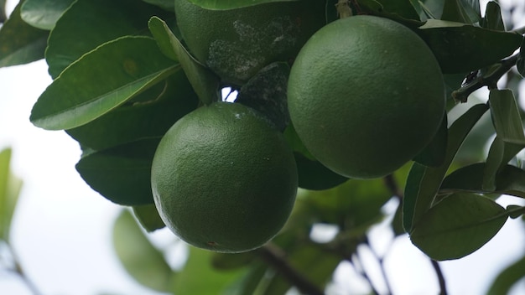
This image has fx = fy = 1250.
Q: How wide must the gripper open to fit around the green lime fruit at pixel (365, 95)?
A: 88 mm
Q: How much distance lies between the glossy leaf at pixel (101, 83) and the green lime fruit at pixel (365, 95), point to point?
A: 194 mm
